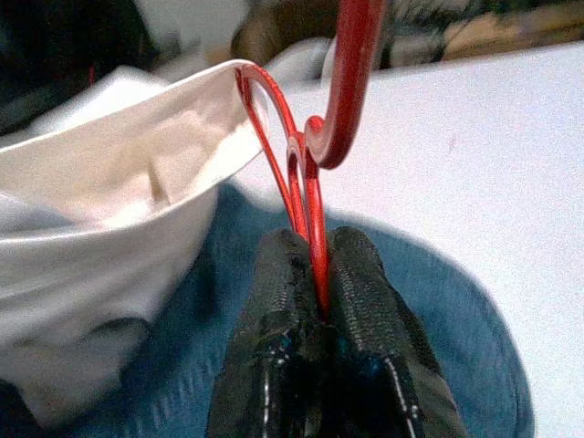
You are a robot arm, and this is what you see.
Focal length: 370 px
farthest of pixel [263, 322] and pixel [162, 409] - Pixel [162, 409]
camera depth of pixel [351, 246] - 3.1 in
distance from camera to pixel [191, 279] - 9.6 in
